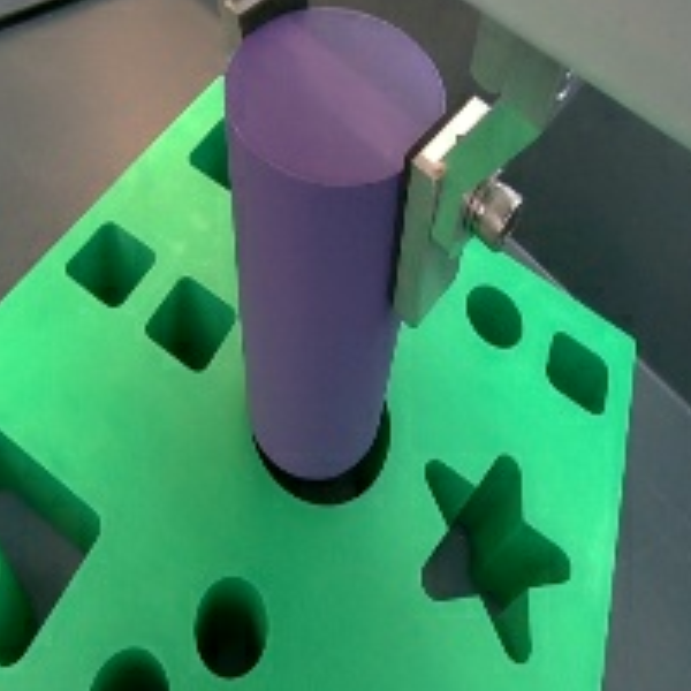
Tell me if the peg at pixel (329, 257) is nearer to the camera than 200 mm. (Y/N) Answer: Y.
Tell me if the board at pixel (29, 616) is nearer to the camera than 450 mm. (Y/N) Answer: Y.
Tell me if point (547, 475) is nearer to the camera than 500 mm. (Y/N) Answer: Y.
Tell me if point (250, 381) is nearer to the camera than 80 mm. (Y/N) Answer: N.
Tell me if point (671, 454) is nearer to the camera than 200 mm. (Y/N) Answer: N.
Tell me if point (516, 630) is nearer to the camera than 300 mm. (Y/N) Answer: Y.
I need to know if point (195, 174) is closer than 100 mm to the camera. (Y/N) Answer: N.
